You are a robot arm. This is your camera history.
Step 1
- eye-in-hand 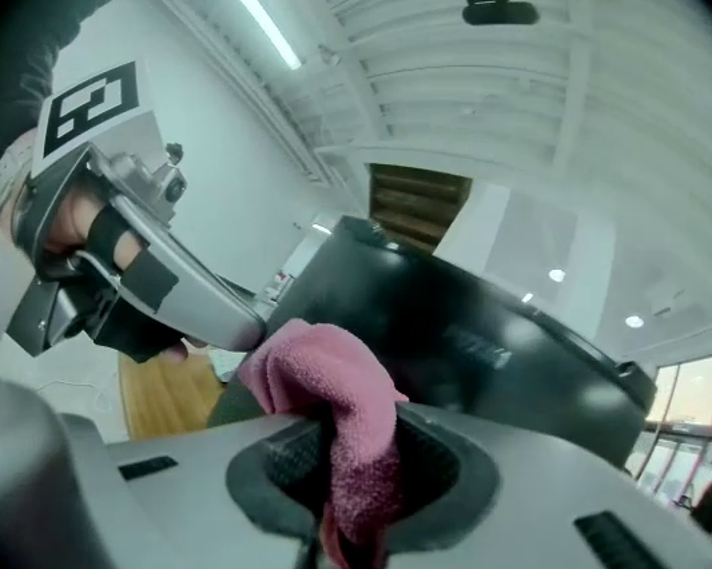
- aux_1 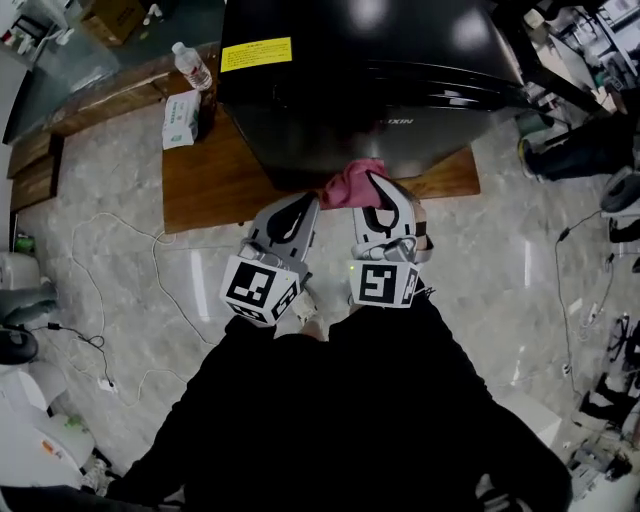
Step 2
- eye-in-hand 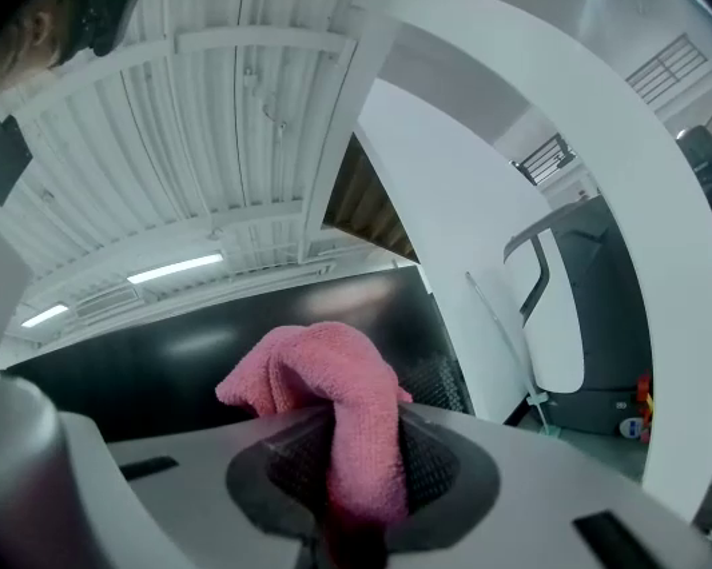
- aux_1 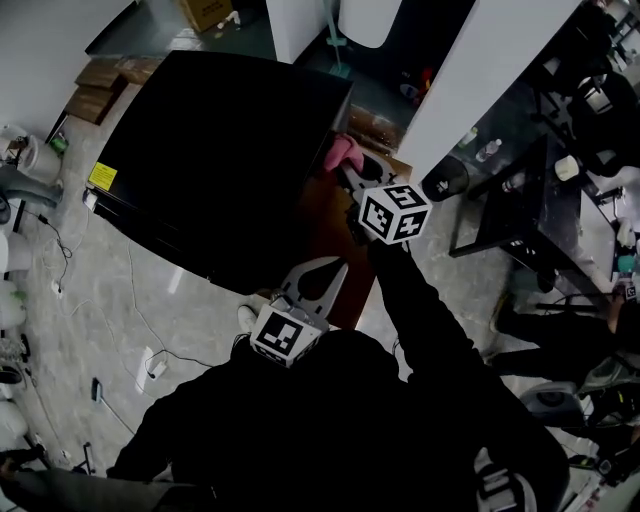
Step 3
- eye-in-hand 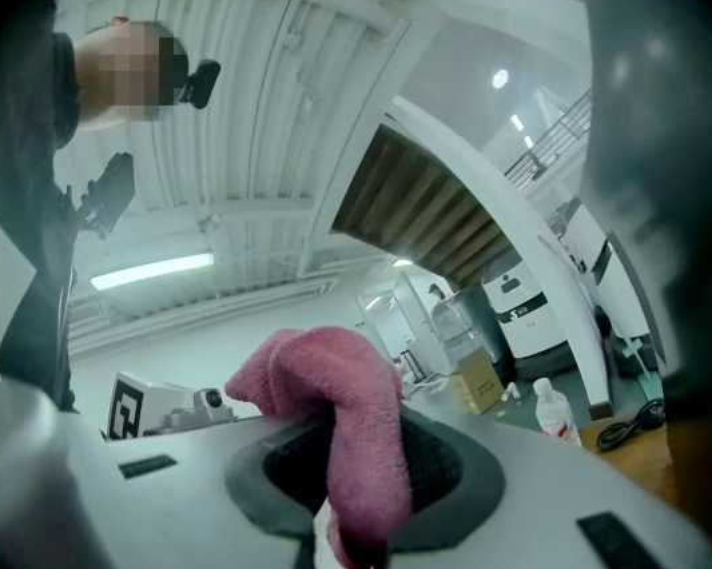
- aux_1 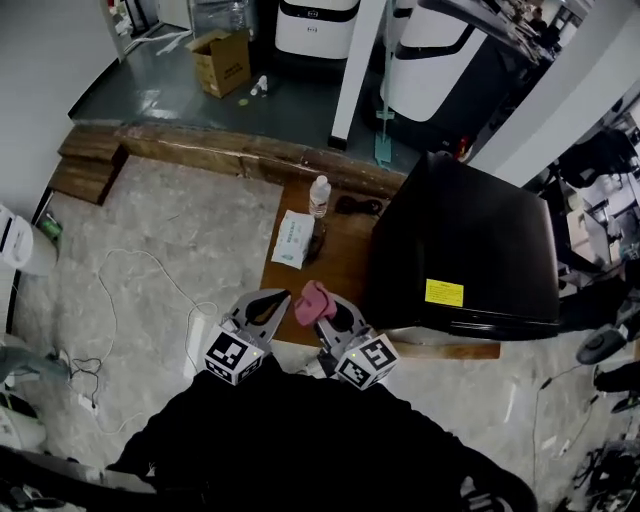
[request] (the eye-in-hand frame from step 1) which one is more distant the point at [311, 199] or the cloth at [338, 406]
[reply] point at [311, 199]
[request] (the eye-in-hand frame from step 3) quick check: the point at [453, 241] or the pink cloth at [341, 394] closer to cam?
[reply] pink cloth at [341, 394]
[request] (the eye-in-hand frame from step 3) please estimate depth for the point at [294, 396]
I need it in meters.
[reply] 0.08
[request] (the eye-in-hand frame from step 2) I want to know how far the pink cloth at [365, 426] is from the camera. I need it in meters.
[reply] 0.07
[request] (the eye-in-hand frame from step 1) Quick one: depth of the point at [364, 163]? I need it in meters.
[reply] 2.33
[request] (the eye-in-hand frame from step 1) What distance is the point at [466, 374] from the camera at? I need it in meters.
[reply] 0.14
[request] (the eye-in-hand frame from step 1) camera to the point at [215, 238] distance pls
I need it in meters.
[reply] 2.65
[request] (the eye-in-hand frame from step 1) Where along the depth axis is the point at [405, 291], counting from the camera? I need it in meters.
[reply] 0.19
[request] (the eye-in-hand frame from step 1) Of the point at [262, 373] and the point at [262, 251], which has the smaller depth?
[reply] point at [262, 373]
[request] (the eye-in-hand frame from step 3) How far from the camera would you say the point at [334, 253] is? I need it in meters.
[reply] 2.99
